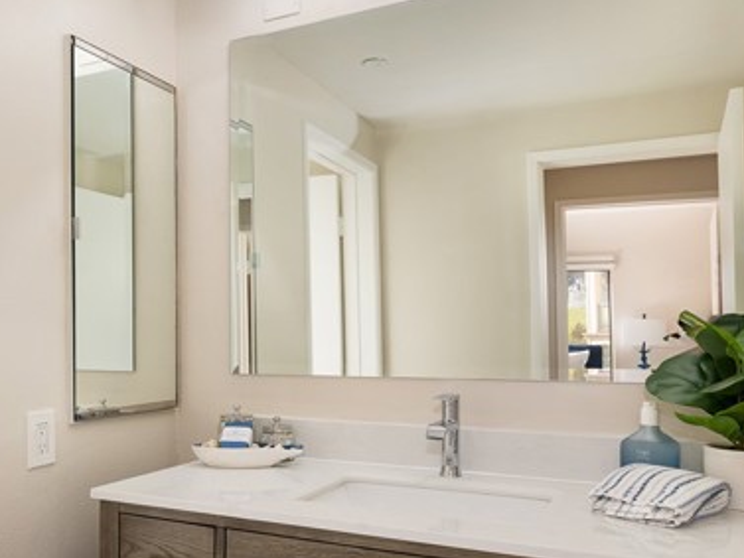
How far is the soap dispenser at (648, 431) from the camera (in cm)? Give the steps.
Opposite edges: (649, 400), (649, 465)
Physical span ~ 13.4 cm
Apparent span = 465 - 400 = 65 px
Focal length ~ 720 px
Depth = focal length * physical span / apparent span = 720 * 13.4 / 65 = 148.4 cm
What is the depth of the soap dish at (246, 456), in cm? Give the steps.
Opposite edges: (193, 453), (301, 454)
Physical span ~ 27.4 cm
Apparent span = sqrt((301 - 193)**2 + (454 - 453)**2) = 108 px
Depth = focal length * physical span / apparent span = 720 * 27.4 / 108 = 182.7 cm
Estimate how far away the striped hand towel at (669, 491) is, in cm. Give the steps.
Opposite edges: (596, 485), (728, 507)
Physical span ~ 24.1 cm
Apparent span = sqrt((728 - 596)**2 + (507 - 485)**2) = 134 px
Depth = focal length * physical span / apparent span = 720 * 24.1 / 134 = 129.5 cm
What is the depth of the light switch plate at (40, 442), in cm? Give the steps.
Opposite edges: (41, 409), (40, 468)
Physical span ~ 13.5 cm
Apparent span = sqrt((41 - 40)**2 + (468 - 409)**2) = 59 px
Depth = focal length * physical span / apparent span = 720 * 13.5 / 59 = 164.7 cm
